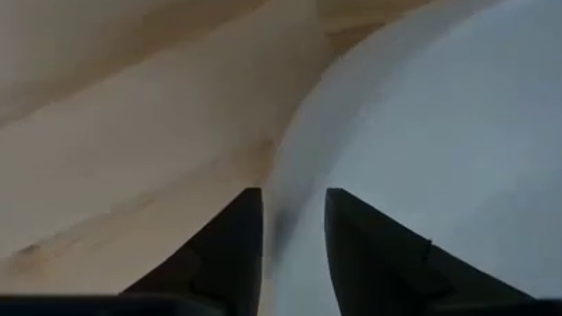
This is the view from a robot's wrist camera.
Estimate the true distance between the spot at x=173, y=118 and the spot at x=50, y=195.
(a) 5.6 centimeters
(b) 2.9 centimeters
(a)
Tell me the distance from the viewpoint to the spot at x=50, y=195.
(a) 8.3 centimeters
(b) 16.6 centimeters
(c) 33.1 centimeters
(b)
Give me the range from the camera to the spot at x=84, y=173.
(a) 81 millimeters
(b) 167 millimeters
(b)
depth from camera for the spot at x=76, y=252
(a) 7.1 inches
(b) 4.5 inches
(a)
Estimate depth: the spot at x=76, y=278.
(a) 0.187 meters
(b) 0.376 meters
(a)
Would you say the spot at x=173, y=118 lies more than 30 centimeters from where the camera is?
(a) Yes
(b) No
(b)
